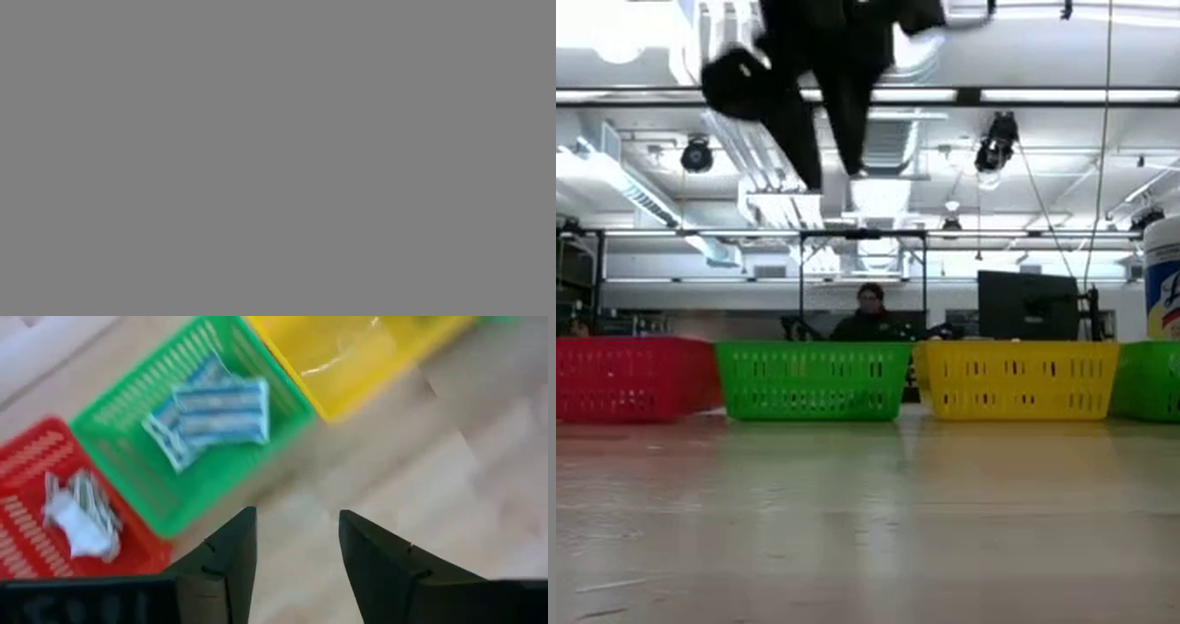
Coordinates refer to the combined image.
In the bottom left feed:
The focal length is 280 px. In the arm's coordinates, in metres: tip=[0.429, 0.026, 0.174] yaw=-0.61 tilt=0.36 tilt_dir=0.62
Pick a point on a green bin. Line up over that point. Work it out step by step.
Green bin: at (129, 444)
Spot straight below the gripper: (267, 490)
Error right in the image ≈ -0.124 m
Error up in the image ≈ 0.043 m
Image right, in the arm's axes = (cos(yaw), sin(yaw)) = (cos(-0.61), sin(-0.61)) = (0.820, -0.573)
Image up, in the arm's axes = (-sin(yaw), cos(yaw)) = (0.573, 0.820)
Move = error right × image right + error up × image up = -0.124 × (0.820, -0.573) + 0.043 × (0.573, 0.820) = (-0.077, 0.106) m
Goal = tip + move = (0.429, 0.026) + (-0.077, 0.106) = (0.352, 0.132) m
Distance to move = √((-0.077)² + 0.106²) = 0.131 m
Lined up before moving (within 0.02 m)? 0.131 ≥ 0.02, so no
